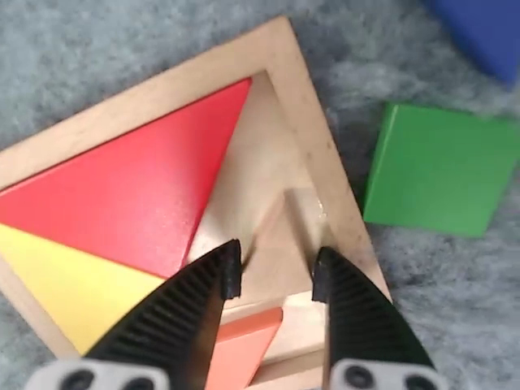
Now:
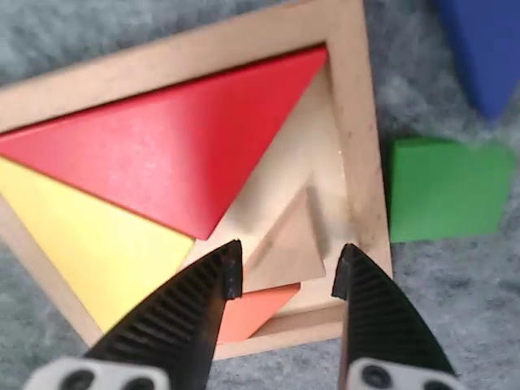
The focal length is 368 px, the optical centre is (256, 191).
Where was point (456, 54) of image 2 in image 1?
[441, 20]
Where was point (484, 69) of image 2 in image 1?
[475, 27]
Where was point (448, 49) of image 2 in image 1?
[432, 19]
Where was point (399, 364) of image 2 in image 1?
on the gripper
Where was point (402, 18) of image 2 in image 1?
[373, 2]
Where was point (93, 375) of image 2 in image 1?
on the gripper
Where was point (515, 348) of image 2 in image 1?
out of view
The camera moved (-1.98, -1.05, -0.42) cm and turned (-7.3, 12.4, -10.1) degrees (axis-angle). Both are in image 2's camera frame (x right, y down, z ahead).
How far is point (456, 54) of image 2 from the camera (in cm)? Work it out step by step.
Match in image 1: (441, 20)
Lens distortion: small
Without the rotation = (441, 20) rotated by (7.3, -12.4, 10.1) degrees = (387, 6)
Shift in x = 387 - 456 = -69 px
Pixels from centre = 387 - 256 = 131 px
Depth = (focal length · move right - pixels from centre · move ahead) / shift = (368 · (-1.98) - 131 · (-0.42)) / (-69) = (-728.64 - (-55.02)) / (-69) = -673.62 / (-69) = 9.8 cm
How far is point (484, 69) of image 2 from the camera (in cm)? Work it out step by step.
Match in image 1: (475, 27)
Lens distortion: small
Without the rotation = (475, 27) rotated by (7.3, -12.4, 10.1) degrees = (414, 22)
Shift in x = 414 - 484 = -70 px
Pixels from centre = 414 - 256 = 158 px
Depth = (focal length · move right - pixels from centre · move ahead) / shift = (368 · (-1.98) - 158 · (-0.42)) / (-70) = (-728.64 - (-66.36)) / (-70) = -662.28 / (-70) = 9.5 cm
